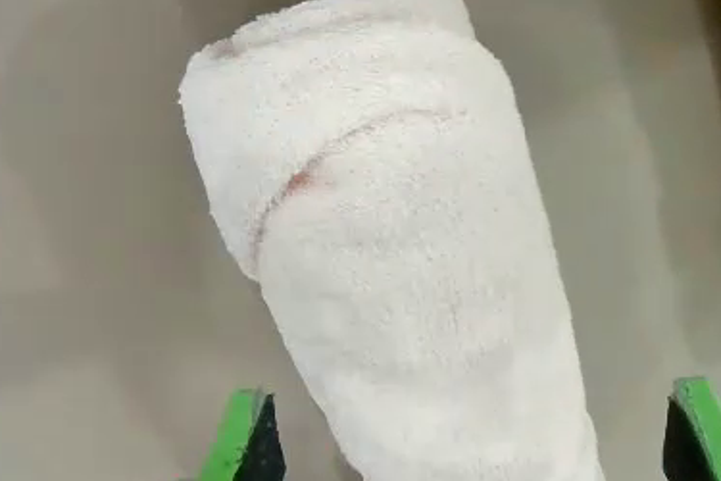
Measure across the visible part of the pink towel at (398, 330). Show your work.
Real size ≈ 6.7 cm
Endpoints: (295, 364), (560, 279)
Size in the image = √((560 - 295)² + (364 - 279)²) = 278 px
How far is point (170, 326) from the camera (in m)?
0.191
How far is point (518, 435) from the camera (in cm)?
16.6
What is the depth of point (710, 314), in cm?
28.3
